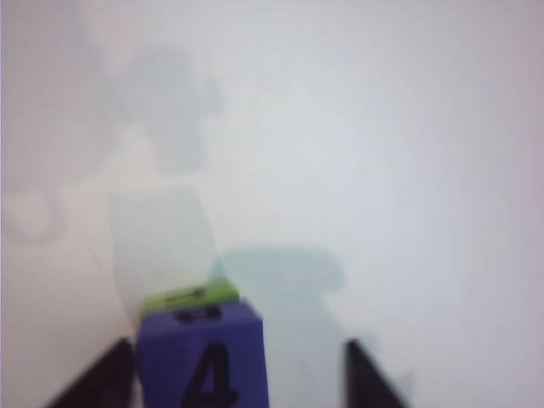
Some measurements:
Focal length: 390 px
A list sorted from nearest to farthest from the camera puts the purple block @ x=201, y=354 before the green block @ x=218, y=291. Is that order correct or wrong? correct
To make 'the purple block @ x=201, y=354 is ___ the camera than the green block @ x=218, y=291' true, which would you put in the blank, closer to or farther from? closer to
